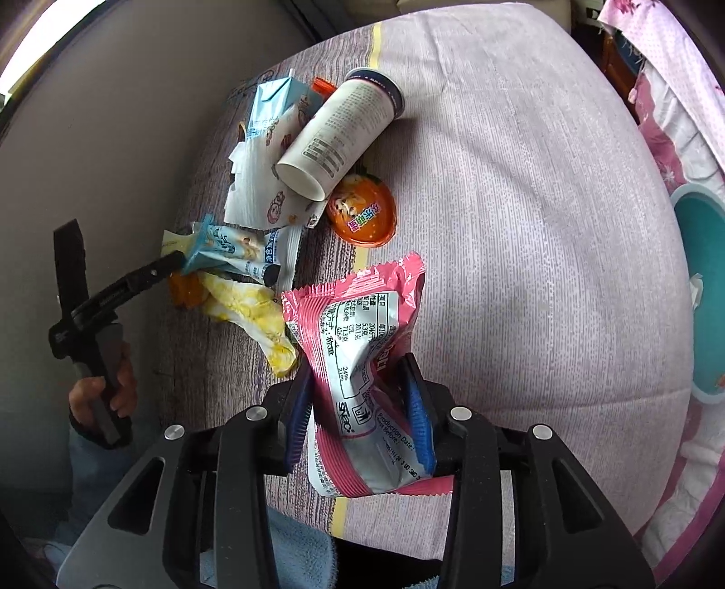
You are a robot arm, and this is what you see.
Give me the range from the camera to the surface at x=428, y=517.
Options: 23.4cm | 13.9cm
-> 13.9cm
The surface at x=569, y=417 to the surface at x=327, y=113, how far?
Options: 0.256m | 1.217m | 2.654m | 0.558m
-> 0.256m
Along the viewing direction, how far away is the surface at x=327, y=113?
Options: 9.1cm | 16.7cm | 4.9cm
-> 16.7cm
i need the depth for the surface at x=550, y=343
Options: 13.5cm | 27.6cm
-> 13.5cm
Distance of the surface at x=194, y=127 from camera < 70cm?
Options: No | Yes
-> Yes
